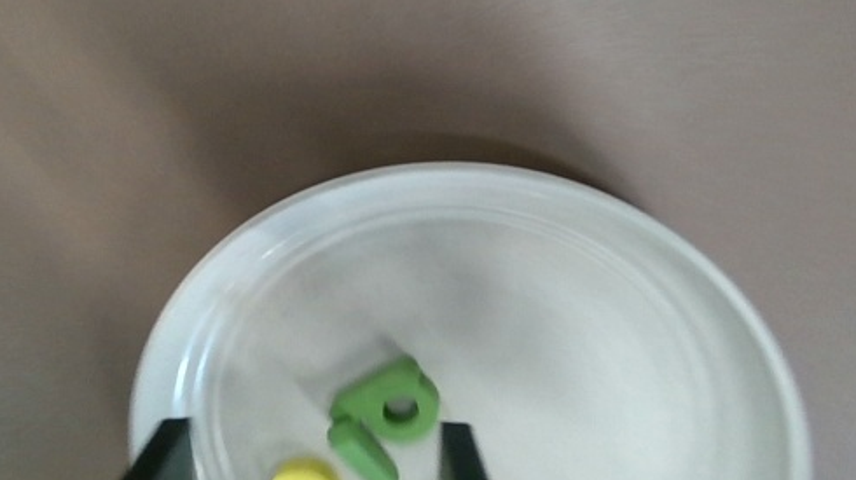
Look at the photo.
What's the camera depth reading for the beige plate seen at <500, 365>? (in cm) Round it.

Estimated at 21 cm.

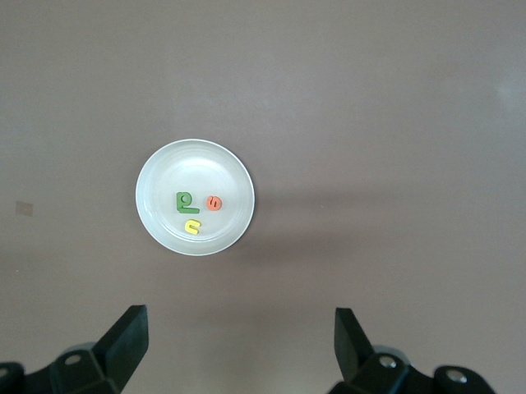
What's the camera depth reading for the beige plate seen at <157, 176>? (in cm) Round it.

Estimated at 54 cm.

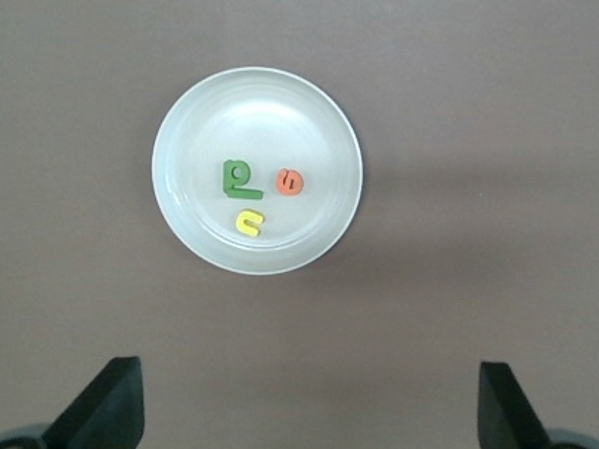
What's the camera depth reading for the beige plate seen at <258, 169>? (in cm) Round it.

Estimated at 56 cm.

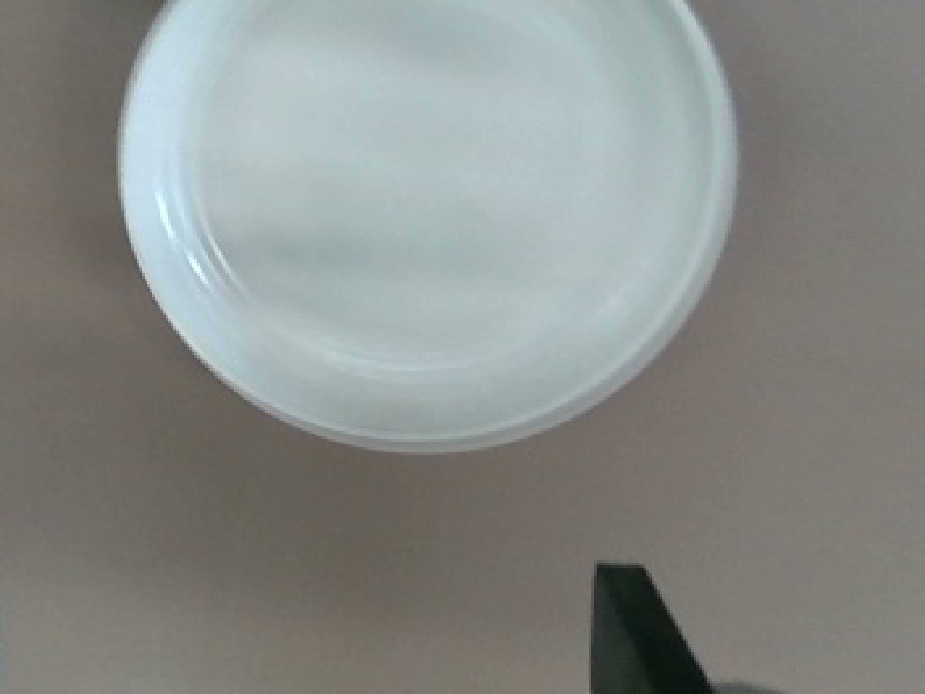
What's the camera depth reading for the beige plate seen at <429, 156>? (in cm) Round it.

Estimated at 35 cm.

